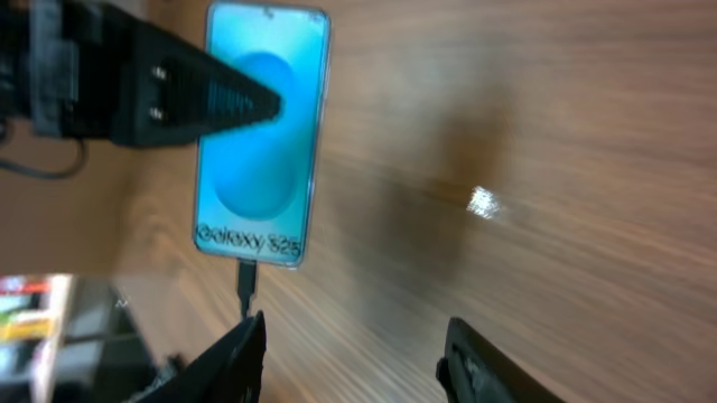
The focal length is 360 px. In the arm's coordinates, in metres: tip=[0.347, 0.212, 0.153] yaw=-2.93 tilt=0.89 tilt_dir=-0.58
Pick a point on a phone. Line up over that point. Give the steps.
Phone: pixel (267, 39)
Going straight down, the gripper lands at: (536, 292)
Gap right in the image ~ -0.090 m
Gap up in the image ~ 0.136 m
Image right, in the arm's axes = (cos(yaw), sin(yaw)) = (cos(-2.93), sin(-2.93)) = (-0.978, -0.210)
Image up, in the arm's axes = (-sin(yaw), cos(yaw)) = (0.210, -0.978)
Move = gap right * image right + gap up * image up = -0.090 * (-0.978, -0.210) + 0.136 * (0.210, -0.978) = (0.117, -0.114) m
Goal = tip + move = (0.347, 0.212) + (0.117, -0.114) = (0.464, 0.098) m
Distance to move = sqrt(0.117**2 + (-0.114)**2) = 0.163 m
Already lined up (within 0.02 m)? 0.163 >= 0.02, so no
